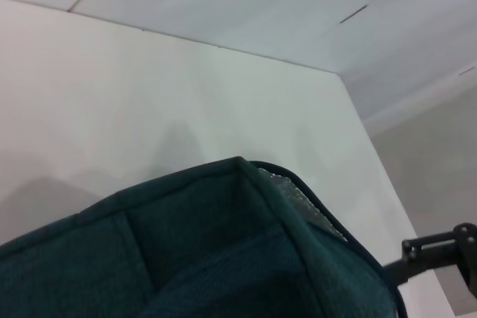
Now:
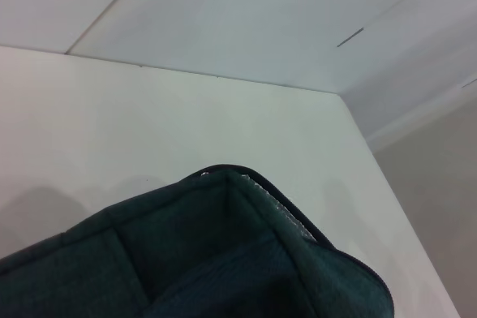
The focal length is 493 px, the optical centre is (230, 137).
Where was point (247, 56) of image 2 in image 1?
[249, 27]
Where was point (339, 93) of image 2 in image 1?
[338, 73]
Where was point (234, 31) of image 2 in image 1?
out of view
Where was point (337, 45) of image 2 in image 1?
[340, 22]
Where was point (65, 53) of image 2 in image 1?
[67, 10]
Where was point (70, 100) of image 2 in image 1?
[72, 58]
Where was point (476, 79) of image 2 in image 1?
[474, 68]
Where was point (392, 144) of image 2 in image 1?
[387, 130]
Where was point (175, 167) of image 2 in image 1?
[174, 133]
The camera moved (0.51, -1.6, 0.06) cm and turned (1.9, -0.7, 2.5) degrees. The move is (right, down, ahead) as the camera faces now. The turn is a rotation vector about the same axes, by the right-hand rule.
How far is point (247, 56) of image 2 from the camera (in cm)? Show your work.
Match in image 1: (249, 27)
Lens distortion: small
Without the rotation = (249, 27) rotated by (-1.9, 0.7, -2.5) degrees = (250, 43)
Parallax in y = 43 - 56 = -13 px
Pixels from centre = 43 - 137 = -94 px
Depth = (focal length * move down - pixels from centre * move ahead) / parallax = (493 * (-1.6) - (-94) * 0.06) / (-13) = (-788.8 - (-5.64)) / (-13) = -783.16 / (-13) = 60.2 cm
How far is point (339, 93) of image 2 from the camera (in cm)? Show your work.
Match in image 1: (338, 73)
Lens distortion: small
Without the rotation = (338, 73) rotated by (-1.9, 0.7, -2.5) degrees = (341, 85)
Parallax in y = 85 - 93 = -8 px, too small to triangulate
Estimated depth ~ 92.4 cm
